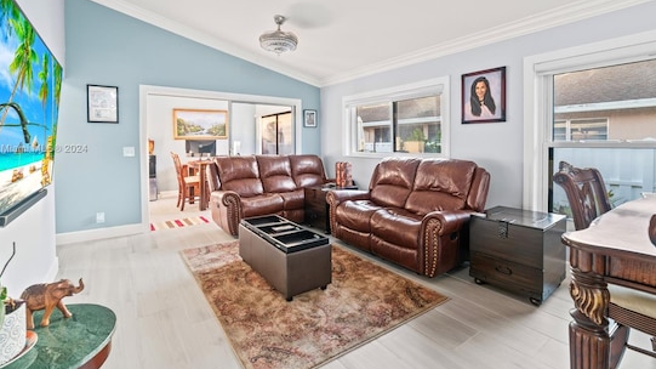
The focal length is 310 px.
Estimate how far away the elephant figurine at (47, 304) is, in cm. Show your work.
Edge pixels: (20, 299), (84, 283)
True size ≈ 23.0 cm
Size in pixels = √((84 − 20)² + (299 − 283)²) = 66 px
Depth = focal length × true size ÷ size in pixels = 310 × 23.0 ÷ 66 = 108.0 cm
